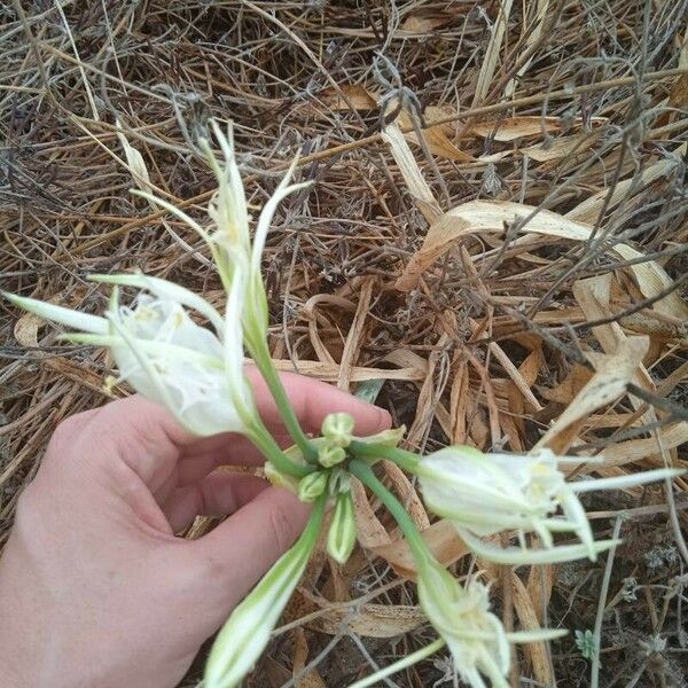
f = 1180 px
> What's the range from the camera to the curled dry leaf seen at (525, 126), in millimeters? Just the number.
705
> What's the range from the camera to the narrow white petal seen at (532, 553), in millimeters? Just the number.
438
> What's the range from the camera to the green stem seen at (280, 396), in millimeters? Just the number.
484
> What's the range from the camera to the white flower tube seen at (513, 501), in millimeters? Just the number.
431
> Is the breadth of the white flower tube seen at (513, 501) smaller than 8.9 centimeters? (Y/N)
Y.
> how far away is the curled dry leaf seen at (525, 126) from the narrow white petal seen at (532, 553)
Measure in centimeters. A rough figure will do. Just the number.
34
